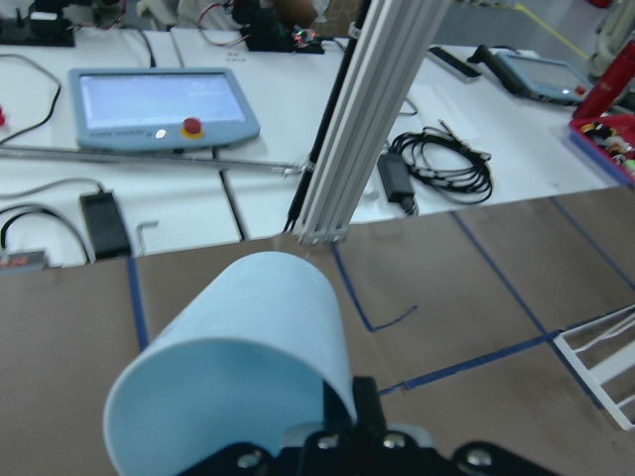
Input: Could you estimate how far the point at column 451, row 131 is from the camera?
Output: 41.4 inches
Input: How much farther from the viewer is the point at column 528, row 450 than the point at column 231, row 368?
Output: 11.7 inches
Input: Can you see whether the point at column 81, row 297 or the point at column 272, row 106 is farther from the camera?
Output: The point at column 272, row 106
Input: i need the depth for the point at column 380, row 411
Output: 5.3 inches
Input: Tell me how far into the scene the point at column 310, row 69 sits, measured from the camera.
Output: 42.4 inches
